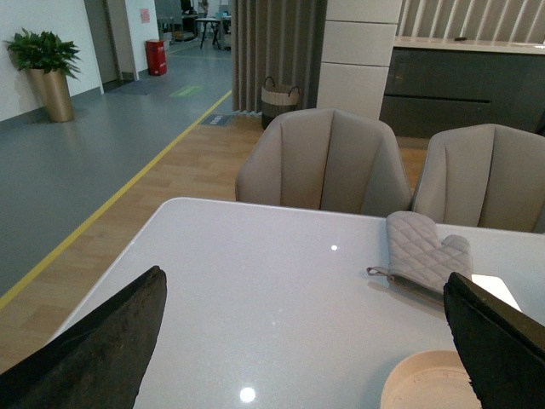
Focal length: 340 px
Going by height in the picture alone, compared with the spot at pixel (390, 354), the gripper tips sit higher.
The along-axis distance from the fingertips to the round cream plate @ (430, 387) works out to 173 mm.
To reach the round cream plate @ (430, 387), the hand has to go right.
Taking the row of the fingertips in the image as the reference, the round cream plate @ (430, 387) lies below it.
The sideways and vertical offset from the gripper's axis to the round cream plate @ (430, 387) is 188 mm right and 330 mm down.
